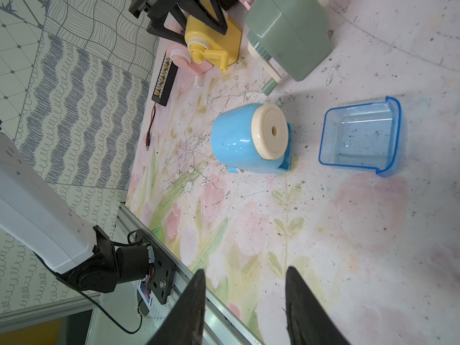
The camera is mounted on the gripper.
Advance the TCP 3 inches along its approach direction: would it remain short of the blue pencil sharpener?
Yes
Need to align with the blue pencil sharpener: what's my horizontal and vertical correction in inches? Digits only. Positive means left and down.
(0.0, -1.3)
